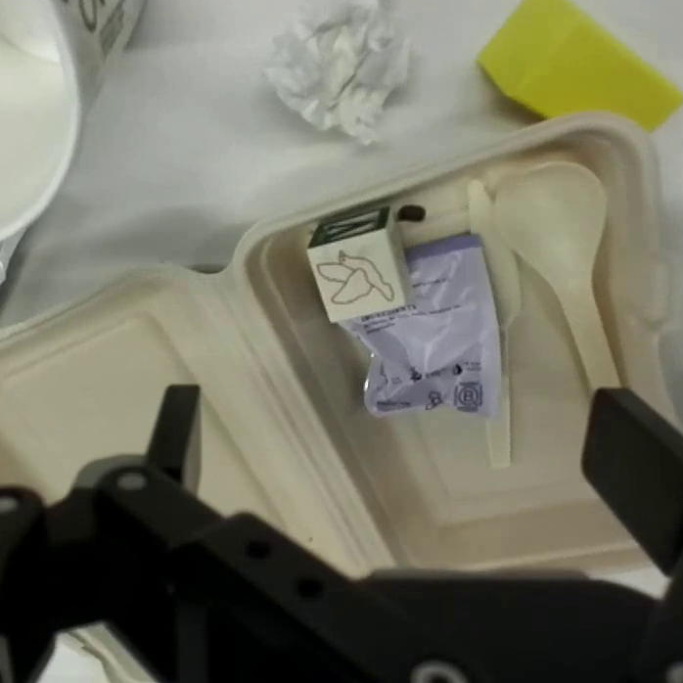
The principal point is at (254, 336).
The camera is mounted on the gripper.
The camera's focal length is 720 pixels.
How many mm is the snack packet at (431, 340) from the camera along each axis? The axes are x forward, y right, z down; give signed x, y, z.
286, 70, 1

